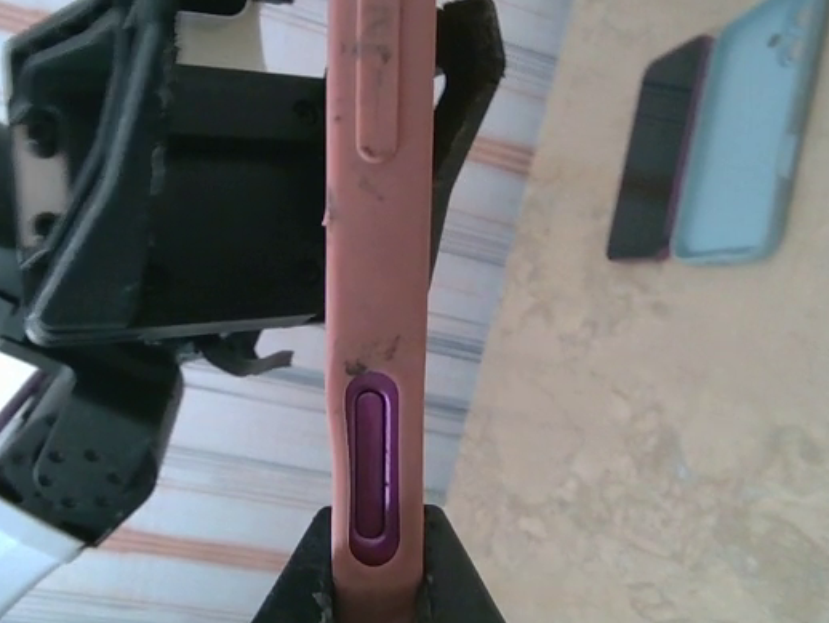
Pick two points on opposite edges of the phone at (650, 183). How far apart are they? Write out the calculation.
Physical size ≈ 14.8 cm
Edges: (635, 260), (680, 45)
Apparent size = √((680 - 635)² + (260 - 45)²) = 220 px
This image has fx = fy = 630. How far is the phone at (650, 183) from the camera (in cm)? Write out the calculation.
Distance = focal length × physical size / apparent size = 630 × 14.8 / 220 = 42.4 cm
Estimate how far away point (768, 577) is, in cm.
28.6
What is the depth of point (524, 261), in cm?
62.3
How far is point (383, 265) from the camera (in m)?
0.064
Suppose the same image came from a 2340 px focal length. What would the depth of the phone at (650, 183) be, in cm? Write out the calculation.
Distance = focal length × physical size / apparent size = 2340 × 14.8 / 220 = 157.4 cm
